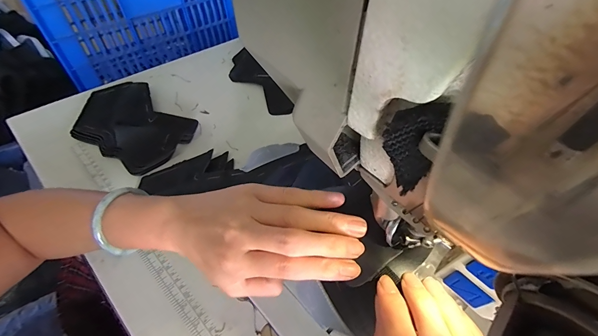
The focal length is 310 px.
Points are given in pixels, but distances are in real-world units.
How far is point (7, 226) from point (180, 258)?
6.61 inches

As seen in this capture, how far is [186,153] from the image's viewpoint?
0.489 meters

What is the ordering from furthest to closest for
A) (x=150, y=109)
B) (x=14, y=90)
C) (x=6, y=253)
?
(x=14, y=90) > (x=150, y=109) > (x=6, y=253)

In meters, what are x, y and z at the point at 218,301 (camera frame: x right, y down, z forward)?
(-0.092, 0.154, 0.358)

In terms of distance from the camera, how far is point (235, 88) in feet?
2.003

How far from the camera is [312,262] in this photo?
190 millimetres

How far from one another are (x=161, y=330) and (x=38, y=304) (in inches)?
12.67

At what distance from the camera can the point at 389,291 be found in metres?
0.180

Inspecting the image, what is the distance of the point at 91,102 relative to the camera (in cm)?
52.3

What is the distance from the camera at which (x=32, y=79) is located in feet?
2.315

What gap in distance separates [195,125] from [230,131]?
2.24 inches

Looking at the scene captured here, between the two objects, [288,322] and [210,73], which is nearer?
[288,322]

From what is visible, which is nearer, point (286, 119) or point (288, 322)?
point (288, 322)

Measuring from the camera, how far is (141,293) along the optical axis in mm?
357

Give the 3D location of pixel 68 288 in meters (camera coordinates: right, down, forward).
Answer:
(-0.325, 0.170, 0.439)

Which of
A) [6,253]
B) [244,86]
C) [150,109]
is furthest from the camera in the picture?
[244,86]

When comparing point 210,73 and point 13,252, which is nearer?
point 13,252

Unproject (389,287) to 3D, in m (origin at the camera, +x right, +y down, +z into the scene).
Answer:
(0.053, 0.070, 0.182)

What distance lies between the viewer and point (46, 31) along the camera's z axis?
64.1cm

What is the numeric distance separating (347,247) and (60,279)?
1.459 ft

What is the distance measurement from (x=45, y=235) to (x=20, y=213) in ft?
0.108

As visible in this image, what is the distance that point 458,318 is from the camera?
163mm

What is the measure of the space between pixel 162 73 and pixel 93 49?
0.235 meters
